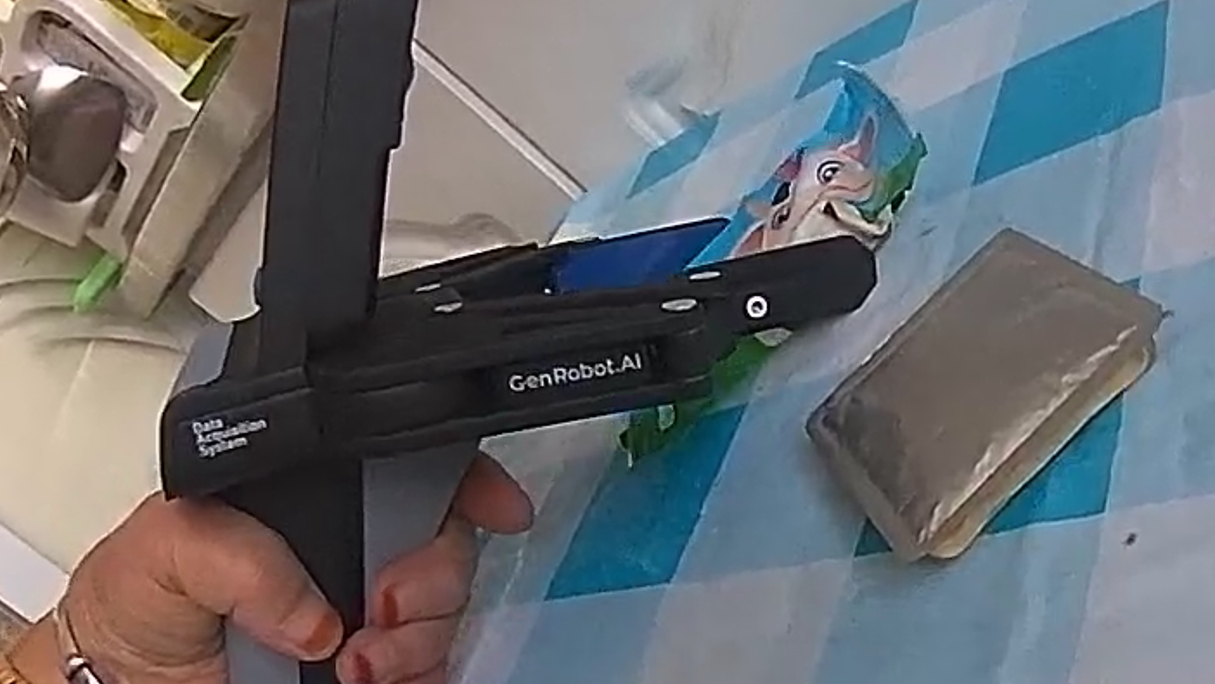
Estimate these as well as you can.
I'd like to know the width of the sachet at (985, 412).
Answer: About 0.064 meters
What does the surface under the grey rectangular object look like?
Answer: It is covered with a blue and white checked sheet.
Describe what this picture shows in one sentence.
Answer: A hand holds a black gripper device next to a colourful wrapper with a cartoon animal on it, with a grey rectangular object lying nearby on a checked covering.
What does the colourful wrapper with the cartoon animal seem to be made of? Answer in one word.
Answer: Plastic
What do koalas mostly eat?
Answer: Koalas mostly eat eucalyptus leaves.
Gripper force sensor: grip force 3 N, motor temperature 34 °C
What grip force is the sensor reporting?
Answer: 3 N
